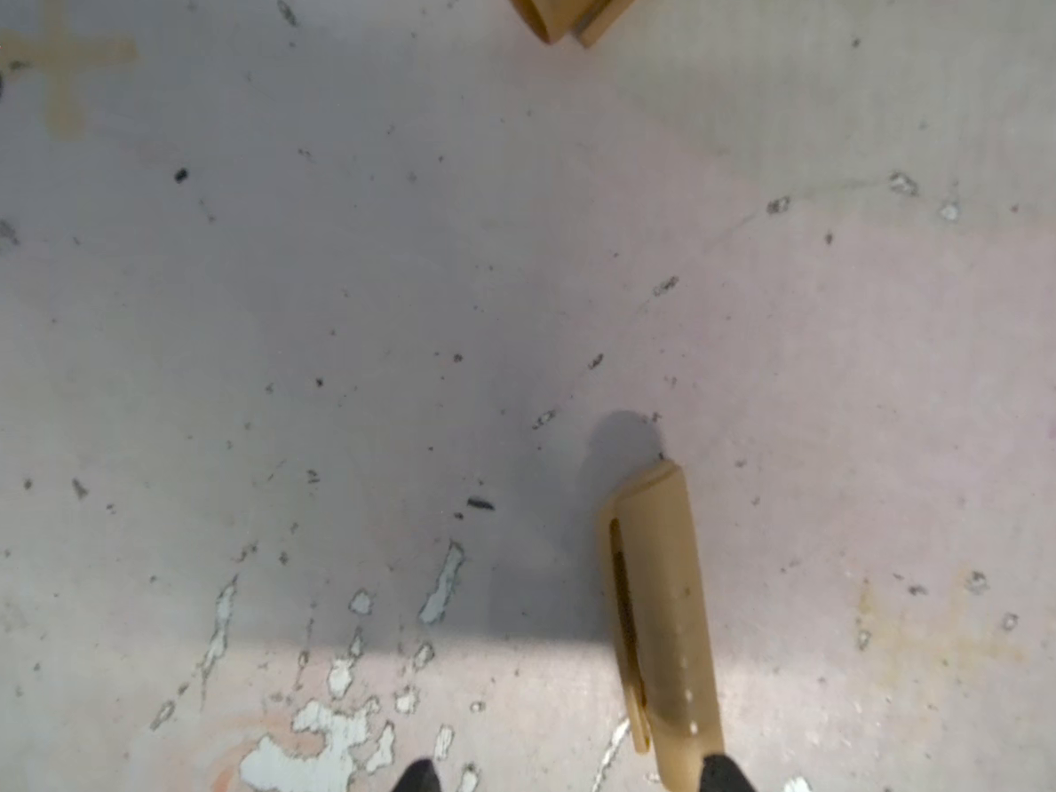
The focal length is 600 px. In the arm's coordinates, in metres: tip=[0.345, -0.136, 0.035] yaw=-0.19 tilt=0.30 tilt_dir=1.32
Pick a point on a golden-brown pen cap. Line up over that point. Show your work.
Golden-brown pen cap: at (658, 623)
Spot straight below the gripper: (568, 688)
Gap right in the picture ≈ 0.016 m
Gap up in the picture ≈ 0.016 m
Picture right, in the arm's axes = (cos(yaw), sin(yaw)) = (cos(-0.19), sin(-0.19)) = (0.982, -0.189)
Picture up, in the arm's axes = (-sin(yaw), cos(yaw)) = (0.189, 0.982)
Move = gap right × picture right + gap up × picture up = 0.016 × (0.982, -0.189) + 0.016 × (0.189, 0.982) = (0.019, 0.013) m
Target = tip + move = (0.345, -0.136) + (0.019, 0.013) = (0.364, -0.123) m
Length of the move = √(0.019² + 0.013²) = 0.023 m
Lined up already (within 0.02 m)? 0.023 ≥ 0.02, so no
